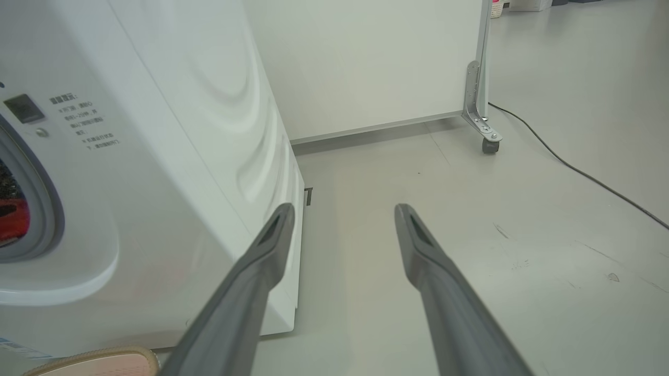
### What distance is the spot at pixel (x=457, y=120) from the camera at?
The range from the camera to the spot at pixel (x=457, y=120) is 38.3 in.

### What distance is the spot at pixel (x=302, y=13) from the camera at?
The range from the camera to the spot at pixel (x=302, y=13) is 26.7 in.

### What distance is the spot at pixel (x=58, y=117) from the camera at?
The range from the camera to the spot at pixel (x=58, y=117) is 7.4 in.

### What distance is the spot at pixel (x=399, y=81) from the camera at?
The range from the camera to the spot at pixel (x=399, y=81) is 31.4 in.

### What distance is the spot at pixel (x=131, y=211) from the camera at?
The range from the camera to the spot at pixel (x=131, y=211) is 9.9 in.

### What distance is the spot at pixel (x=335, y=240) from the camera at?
The range from the camera to the spot at pixel (x=335, y=240) is 25.9 in.

